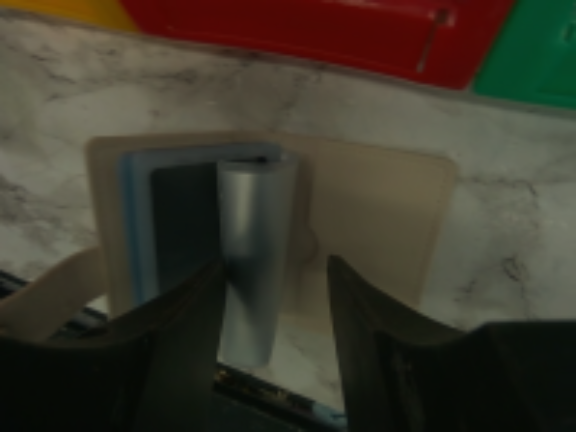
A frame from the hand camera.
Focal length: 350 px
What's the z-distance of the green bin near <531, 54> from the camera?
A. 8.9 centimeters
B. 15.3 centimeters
A.
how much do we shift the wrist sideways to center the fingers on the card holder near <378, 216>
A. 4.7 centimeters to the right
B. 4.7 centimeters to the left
A.
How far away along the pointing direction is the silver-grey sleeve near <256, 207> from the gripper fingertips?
1.1 centimeters.
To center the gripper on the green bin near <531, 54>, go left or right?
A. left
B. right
B.
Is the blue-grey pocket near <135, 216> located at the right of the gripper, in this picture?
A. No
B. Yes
A.
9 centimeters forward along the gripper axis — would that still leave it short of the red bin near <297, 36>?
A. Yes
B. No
B.
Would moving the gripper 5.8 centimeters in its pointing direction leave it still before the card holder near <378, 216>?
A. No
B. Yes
A.
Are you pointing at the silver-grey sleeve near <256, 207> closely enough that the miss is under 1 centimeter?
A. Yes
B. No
B.
